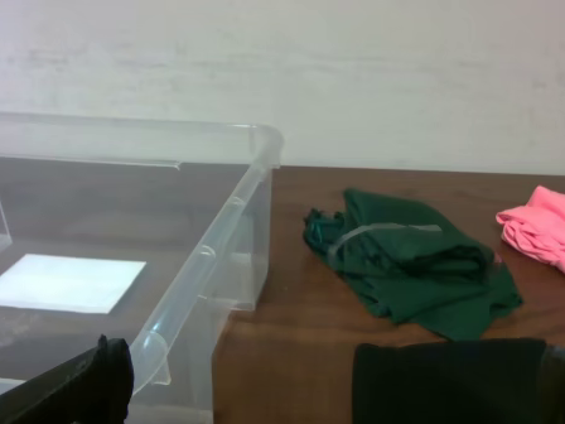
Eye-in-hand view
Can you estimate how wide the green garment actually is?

17.7 cm

